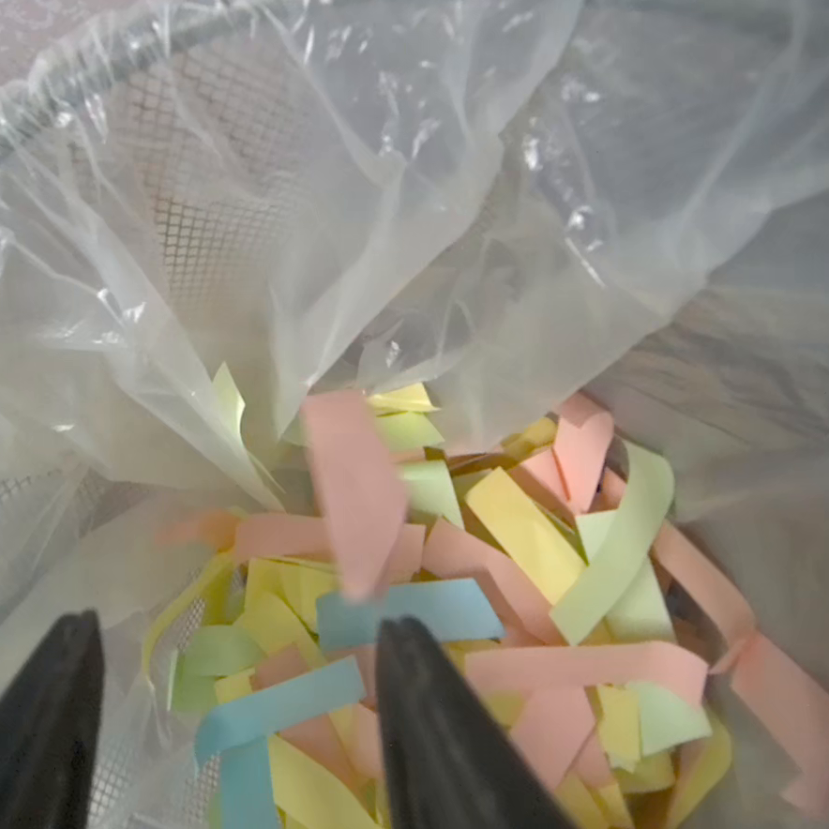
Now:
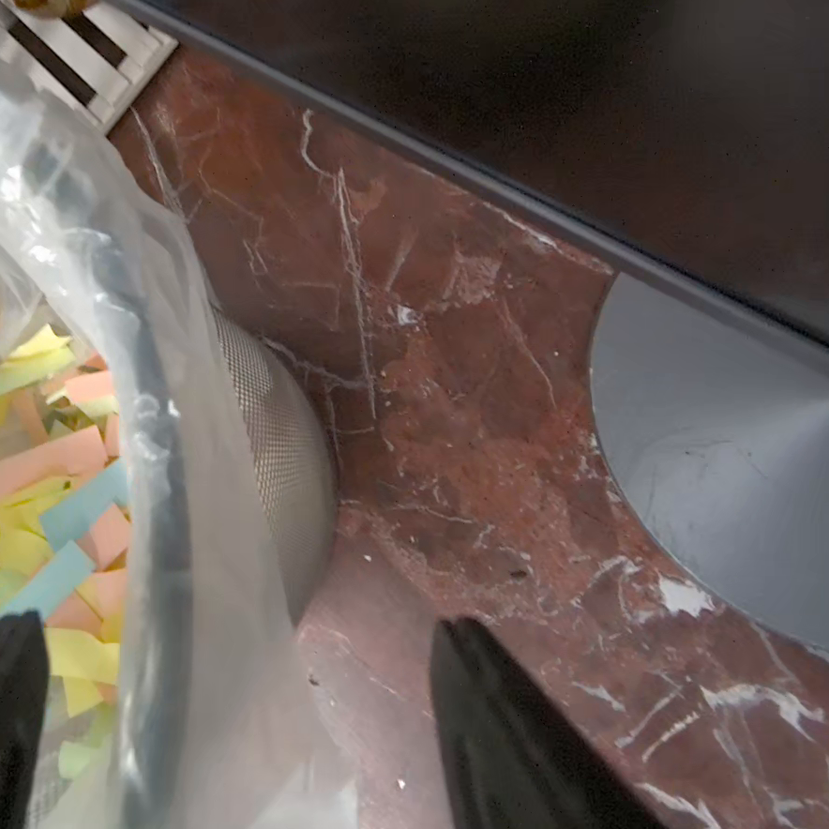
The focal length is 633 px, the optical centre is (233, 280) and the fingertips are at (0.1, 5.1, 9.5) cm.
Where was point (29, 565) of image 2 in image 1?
[272, 643]
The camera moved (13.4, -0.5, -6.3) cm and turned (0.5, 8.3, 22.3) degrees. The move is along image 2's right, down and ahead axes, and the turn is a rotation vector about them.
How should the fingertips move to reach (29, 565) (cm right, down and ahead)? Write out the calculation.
Match in image 1: (272, 643)
Lens distortion: small
With the camera's turn undone = (272, 643) rotated by (-0.5, -8.3, -22.3) degrees = (317, 621)
Shift in x = 317 − 29 = 288 px
Pixels from centre = 317 − 233 = 84 px
Depth = (focal length × move right − pixels from centre × move ahead) / shift = (633 × 13.4 − 84 × (-6.3)) / 288 = (8482.2 − (-529.2)) / 288 = 9011.4 / 288 = 31.3 cm
Right of the camera ≈ -10.1 cm
Down from the camera ≈ 13.1 cm
From the fingertips = (right, down, depth) − fingertips = (-10.1, 13.1, 31.3) − (0.1, 5.1, 9.5) = (-10.2, 8.0, 21.8) cm
Is that point where the fingertips would close? no
